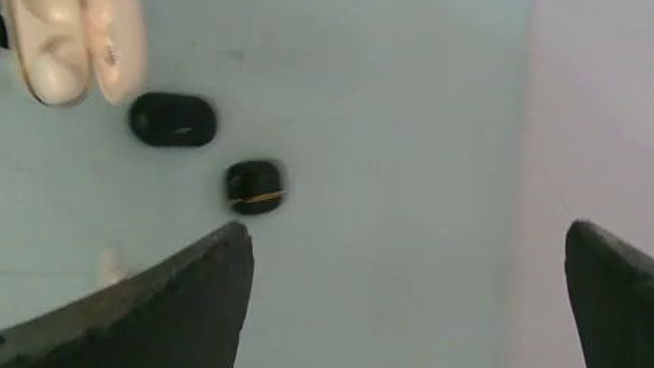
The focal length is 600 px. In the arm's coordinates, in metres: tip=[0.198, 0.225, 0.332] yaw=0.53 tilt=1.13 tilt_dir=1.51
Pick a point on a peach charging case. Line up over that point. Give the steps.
Peach charging case: at (71, 9)
Spot straight below the gripper: (8, 182)
Error right in the picture: about -0.030 m, ignoring height (the point only appears right of the landing spot because of the viewpoint)
Error up in the picture: about 0.071 m
Picture right, in the arm's axes = (cos(yaw), sin(yaw)) = (cos(0.53), sin(0.53)) = (0.863, 0.506)
Picture up, in the arm's axes = (-sin(yaw), cos(yaw)) = (-0.506, 0.863)
Move = error right * picture right + error up * picture up = -0.030 * (0.863, 0.506) + 0.071 * (-0.506, 0.863) = (-0.062, 0.046) m
New position = tip + move = (0.198, 0.225) + (-0.062, 0.046) = (0.136, 0.271) m
Distance to move = sqrt((-0.062)^2 + 0.046^2) = 0.077 m
Lined up before the move (within 0.02 m)? 0.077 >= 0.02, so no
